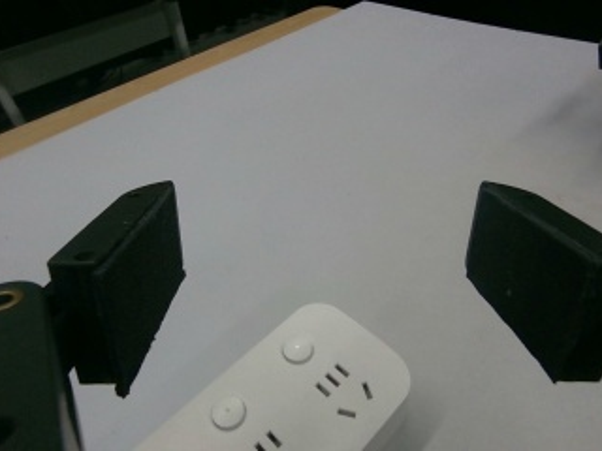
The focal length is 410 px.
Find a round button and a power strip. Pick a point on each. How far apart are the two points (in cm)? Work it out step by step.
Round button: at (228, 410), depth: about 17.6 cm
Power strip: at (309, 395), depth: about 18.1 cm
Offset across the image: about 3.5 cm
Depth offset = 18.1 - 17.6 = 0.5 cm
Distance = sqrt(offset across the image^2 + depth offset^2) = sqrt(3.5^2 + 0.5^2) = 3.5 cm
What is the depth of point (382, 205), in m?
0.317
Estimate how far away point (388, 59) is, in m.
0.524
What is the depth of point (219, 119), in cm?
43.6
